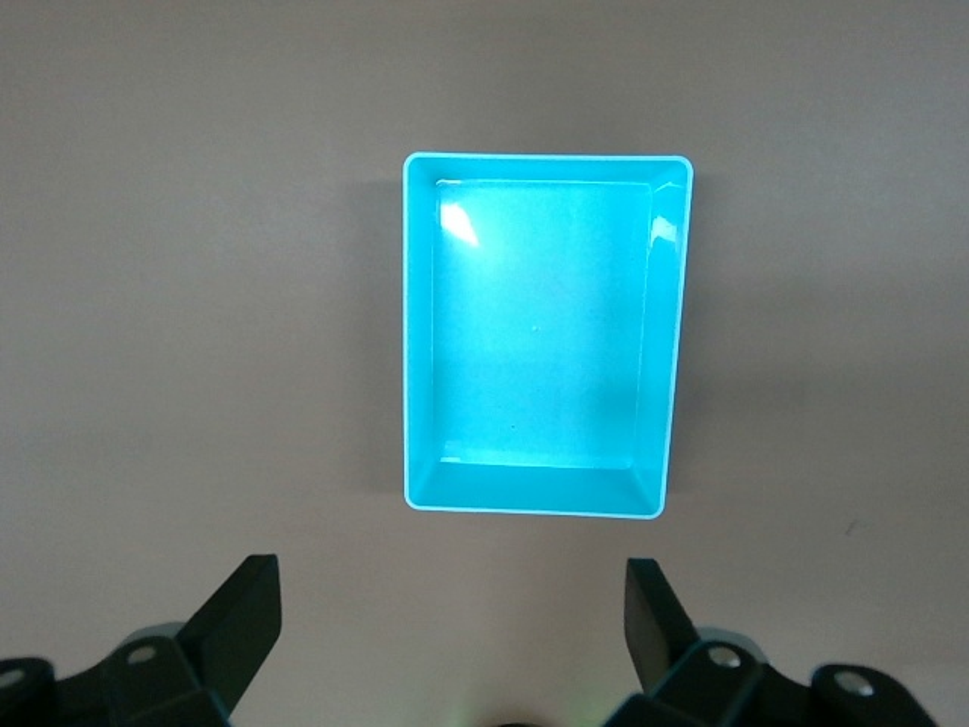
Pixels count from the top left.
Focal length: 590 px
[request] width of the blue container? I need it in m.
[reply] ~0.244 m
